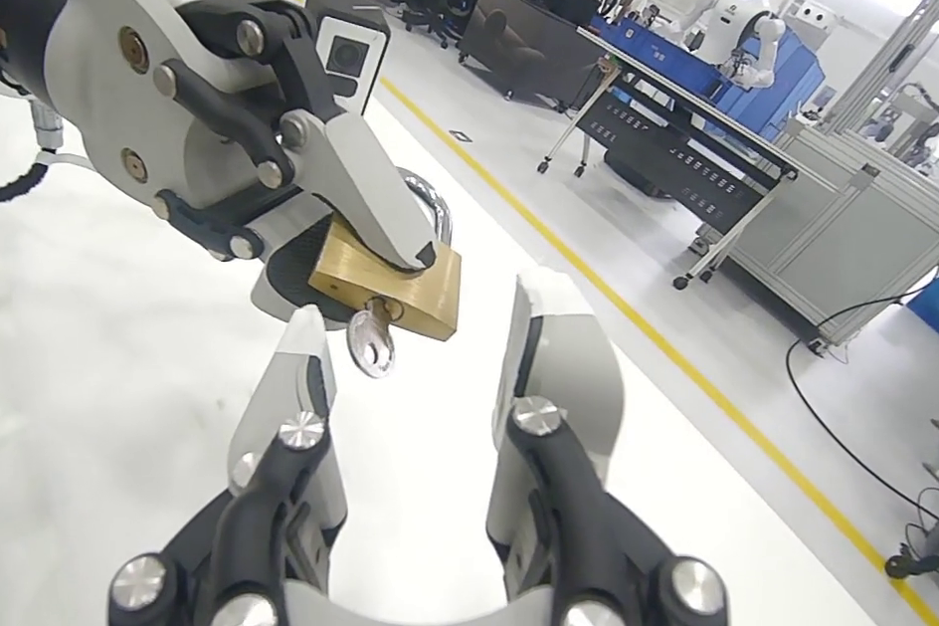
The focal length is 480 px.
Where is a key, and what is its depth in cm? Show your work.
Location: (375, 342)
Edge pixels: (364, 309), (376, 378)
Apparent size = √((376 − 364)² + (378 − 309)²) = 70 px
True size ≈ 1.9 cm
Distance = focal length × true size ÷ apparent size = 480 × 1.9 ÷ 70 = 13.0 cm
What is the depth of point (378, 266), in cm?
13.2
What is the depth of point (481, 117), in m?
3.286
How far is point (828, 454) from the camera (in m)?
1.856
